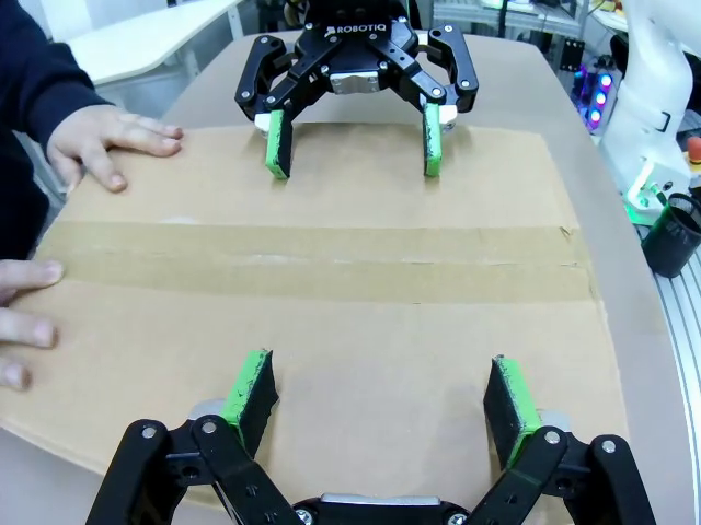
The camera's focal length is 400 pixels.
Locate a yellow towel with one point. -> Not visible.
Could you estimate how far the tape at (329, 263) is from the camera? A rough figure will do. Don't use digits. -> Two hundred nineteen millimetres.
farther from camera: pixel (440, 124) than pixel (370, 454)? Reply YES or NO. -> YES.
